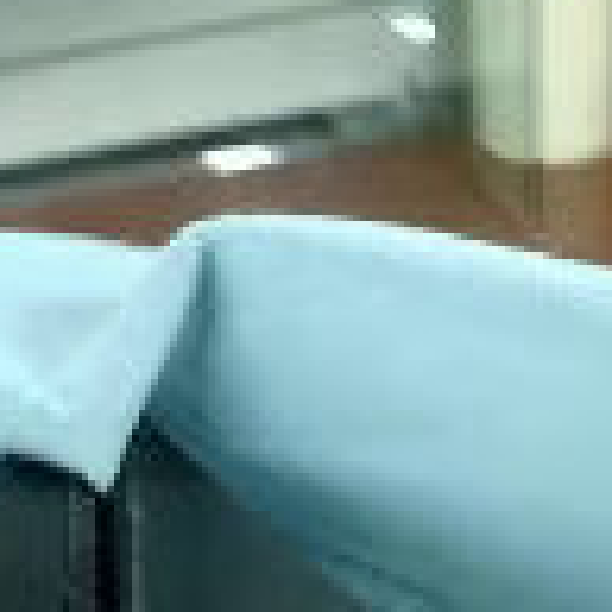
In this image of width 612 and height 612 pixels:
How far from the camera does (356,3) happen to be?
1546 millimetres

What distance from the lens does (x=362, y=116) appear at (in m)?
1.591

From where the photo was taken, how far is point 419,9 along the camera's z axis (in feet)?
5.128

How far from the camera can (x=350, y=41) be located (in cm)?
155.9

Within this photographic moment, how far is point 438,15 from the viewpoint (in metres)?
1.564

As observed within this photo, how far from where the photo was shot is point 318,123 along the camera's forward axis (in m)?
1.582
